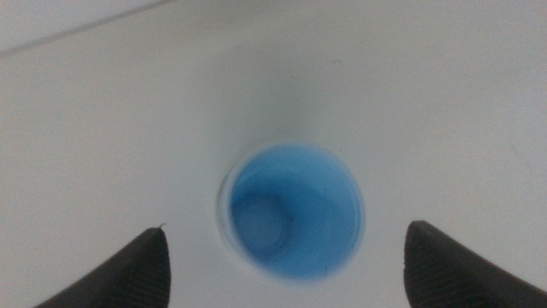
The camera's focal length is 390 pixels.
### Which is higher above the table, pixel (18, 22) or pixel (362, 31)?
pixel (18, 22)

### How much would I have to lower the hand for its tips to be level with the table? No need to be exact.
about 15 cm

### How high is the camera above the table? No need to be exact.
about 26 cm

